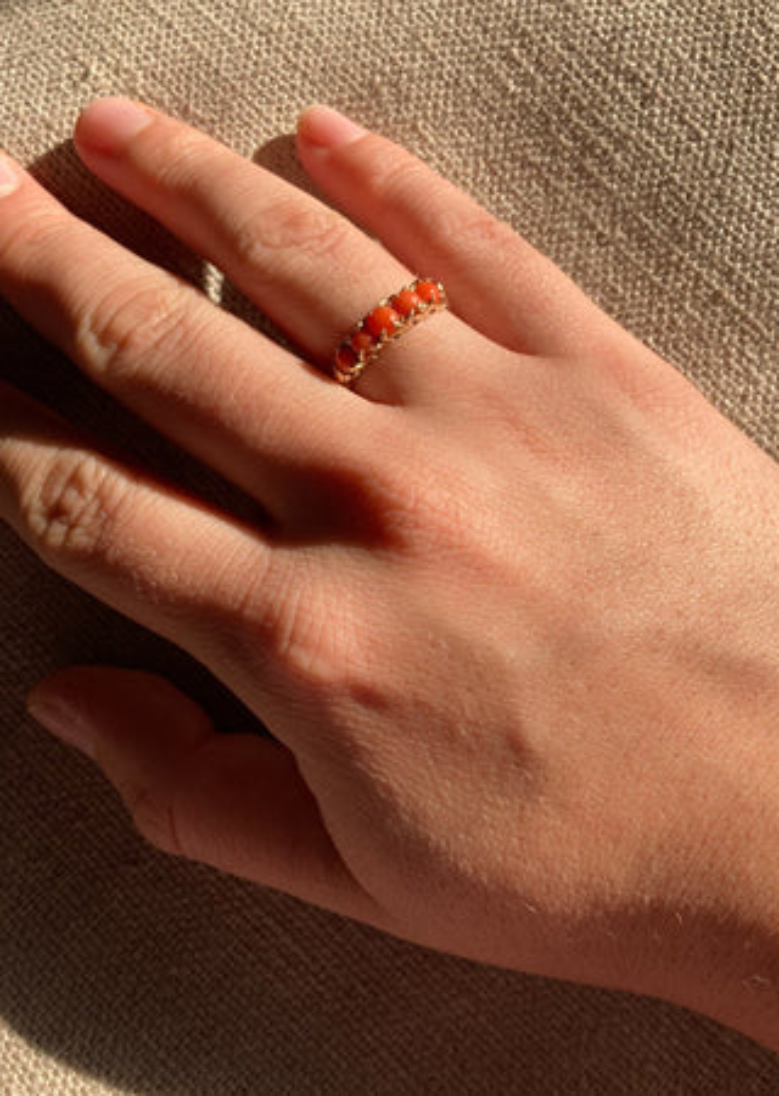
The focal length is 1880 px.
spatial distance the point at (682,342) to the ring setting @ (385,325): 5cm
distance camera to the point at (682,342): 29cm
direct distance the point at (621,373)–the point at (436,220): 4cm
